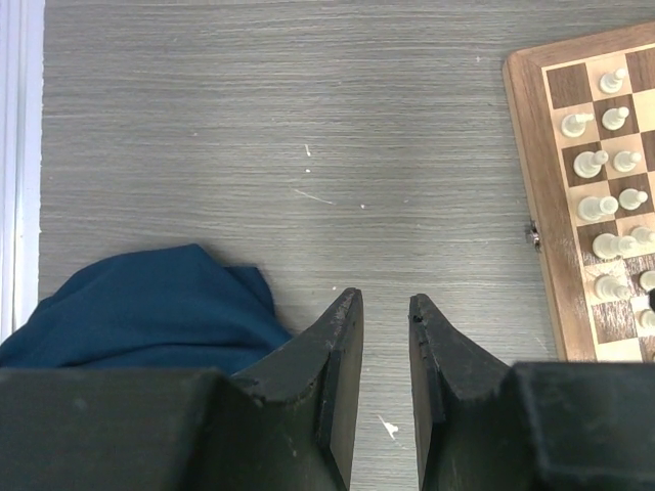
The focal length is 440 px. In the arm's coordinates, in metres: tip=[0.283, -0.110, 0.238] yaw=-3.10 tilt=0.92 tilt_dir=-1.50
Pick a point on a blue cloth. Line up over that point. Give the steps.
Blue cloth: pixel (154, 309)
Spot straight below the gripper: (398, 282)
Error right in the picture ≈ -0.175 m
Error up in the picture ≈ -0.018 m
Picture right, in the arm's axes = (cos(yaw), sin(yaw)) = (cos(-3.10), sin(-3.10)) = (-0.999, -0.042)
Picture up, in the arm's axes = (-sin(yaw), cos(yaw)) = (0.042, -0.999)
Move = error right × picture right + error up × picture up = -0.175 × (-0.999, -0.042) + (-0.018) × (0.042, -0.999) = (0.174, 0.025) m
New position = tip + move = (0.283, -0.110) + (0.174, 0.025) = (0.457, -0.085) m
Distance to move = √(0.174² + 0.025²) = 0.176 m
Lined up before the move (within 0.02 m)? 0.176 ≥ 0.02, so no
